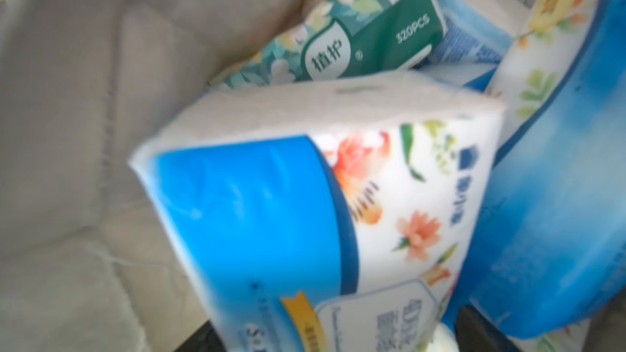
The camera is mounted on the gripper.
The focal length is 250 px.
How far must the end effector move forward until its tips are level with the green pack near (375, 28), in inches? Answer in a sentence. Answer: The gripper's remaining advance to be level with the green pack near (375, 28) is 3.1 in.
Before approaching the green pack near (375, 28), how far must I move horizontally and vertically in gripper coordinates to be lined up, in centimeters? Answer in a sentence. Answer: Aligning the claw with the green pack near (375, 28) in the tool frame takes 1.3 cm to the right and 9.6 cm up.
